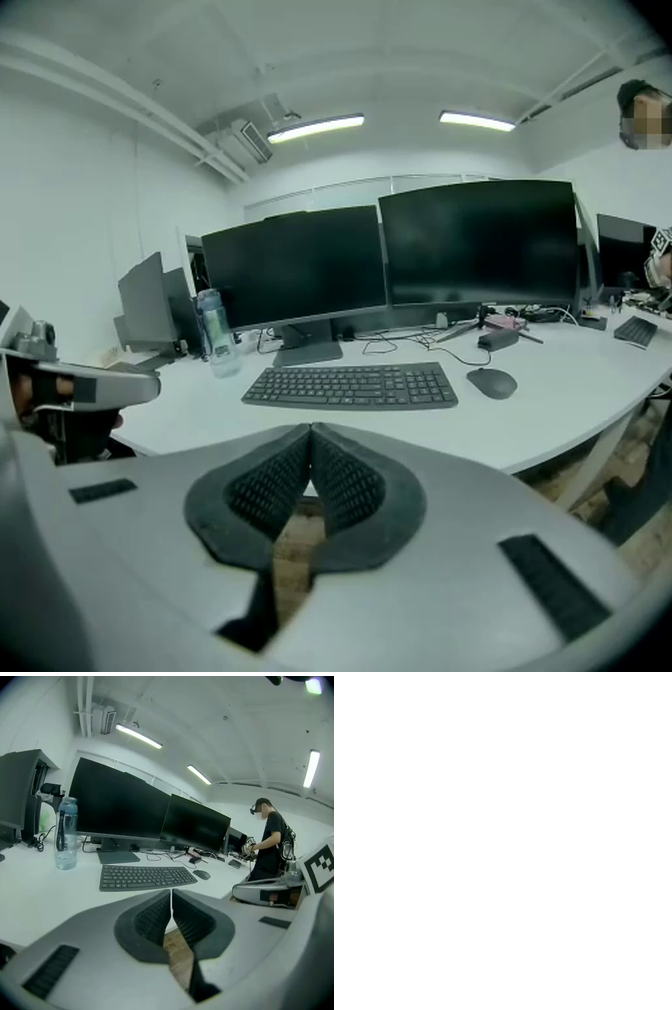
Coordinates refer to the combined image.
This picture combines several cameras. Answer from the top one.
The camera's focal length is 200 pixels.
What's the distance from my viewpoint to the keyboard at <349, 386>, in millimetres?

About 392 mm.

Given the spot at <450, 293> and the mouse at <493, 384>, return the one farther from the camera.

The spot at <450, 293>.

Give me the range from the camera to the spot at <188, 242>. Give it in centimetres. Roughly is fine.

About 192 cm.

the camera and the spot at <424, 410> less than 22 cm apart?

No.

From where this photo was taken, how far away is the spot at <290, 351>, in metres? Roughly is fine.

About 0.66 m.

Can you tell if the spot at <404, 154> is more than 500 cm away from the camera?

No.

